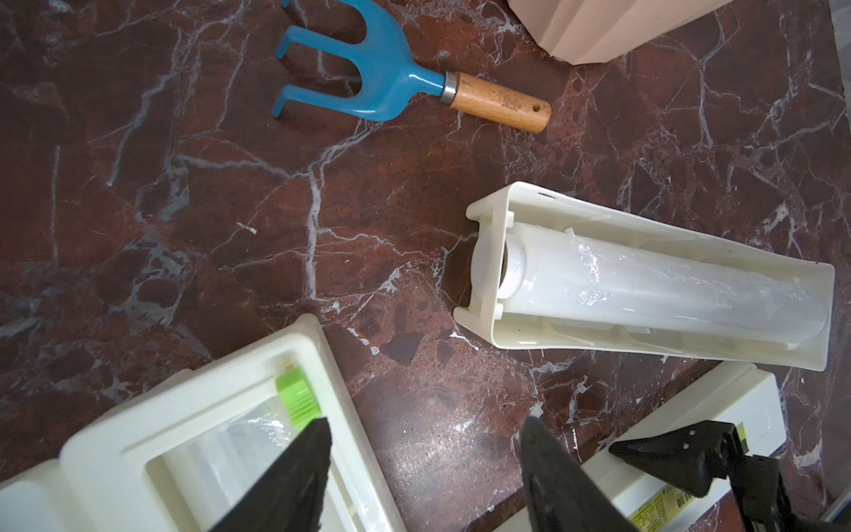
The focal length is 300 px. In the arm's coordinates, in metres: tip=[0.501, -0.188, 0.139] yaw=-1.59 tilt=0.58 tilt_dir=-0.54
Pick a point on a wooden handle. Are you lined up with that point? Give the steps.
Wooden handle: pixel (483, 98)
Where the gripper would land: (371, 344)
Offset right in the picture ≈ 0.075 m
Offset up in the picture ≈ 0.162 m
Picture right, in the arm's axes = (cos(yaw), sin(yaw)) = (cos(-1.59), sin(-1.59)) = (-0.019, -1.000)
Picture up, in the arm's axes = (-sin(yaw), cos(yaw)) = (1.000, -0.019)
Move = offset right · picture right + offset up · picture up = 0.075 · (-0.019, -1.000) + 0.162 · (1.000, -0.019) = (0.161, -0.078) m
New position = tip + move = (0.501, -0.188) + (0.161, -0.078) = (0.662, -0.266) m
Length of the move = √(0.161² + (-0.078)²) = 0.179 m
Lined up (within 0.02 m)? 0.179 ≥ 0.02, so no
